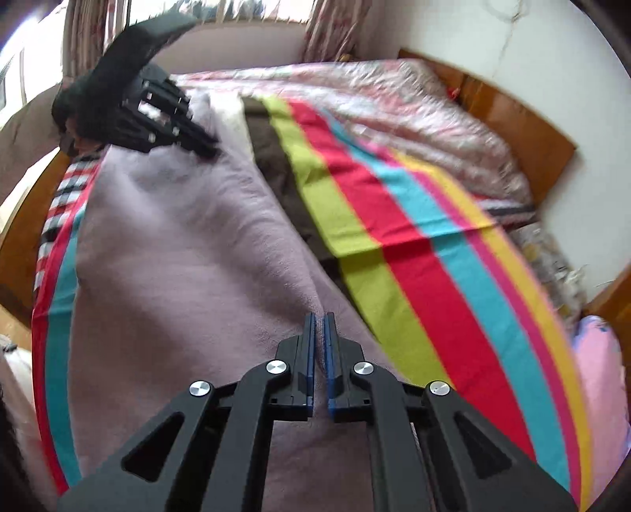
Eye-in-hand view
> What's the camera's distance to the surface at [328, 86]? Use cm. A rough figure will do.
Somewhere near 105 centimetres.
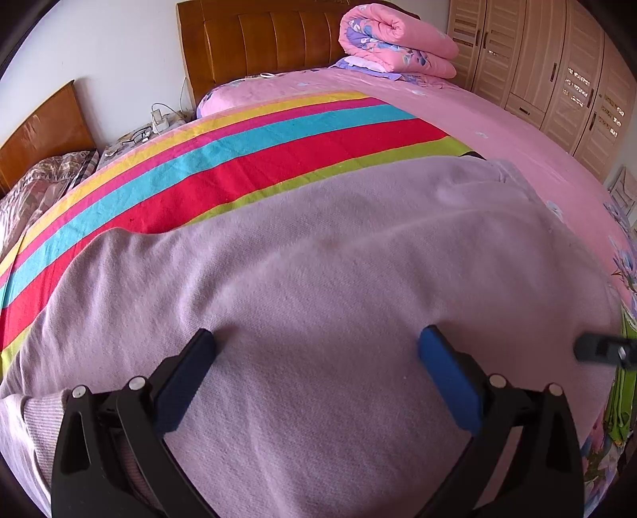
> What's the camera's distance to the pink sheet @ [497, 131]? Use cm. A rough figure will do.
Somewhere near 61 centimetres.
